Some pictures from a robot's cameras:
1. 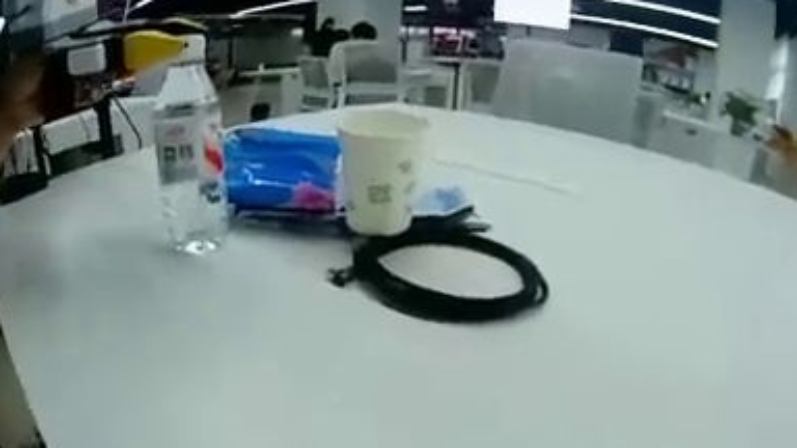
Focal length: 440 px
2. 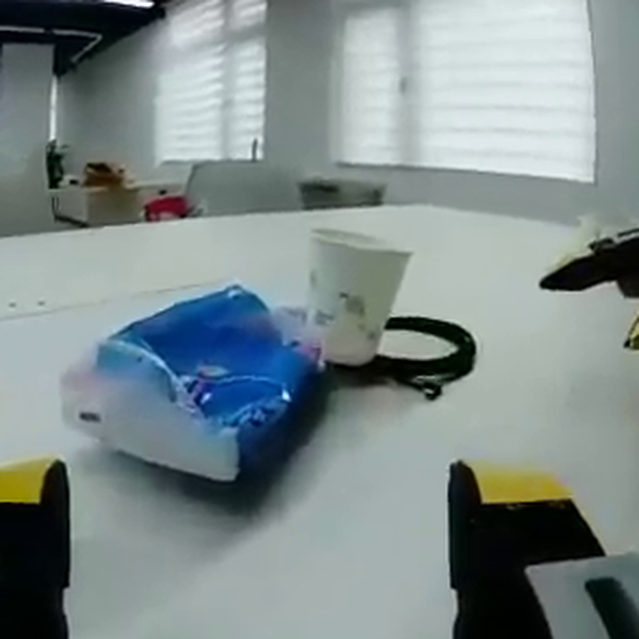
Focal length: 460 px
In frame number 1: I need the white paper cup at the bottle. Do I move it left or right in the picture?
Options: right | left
left
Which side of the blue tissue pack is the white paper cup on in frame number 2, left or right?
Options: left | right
right
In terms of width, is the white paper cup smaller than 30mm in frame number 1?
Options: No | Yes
No
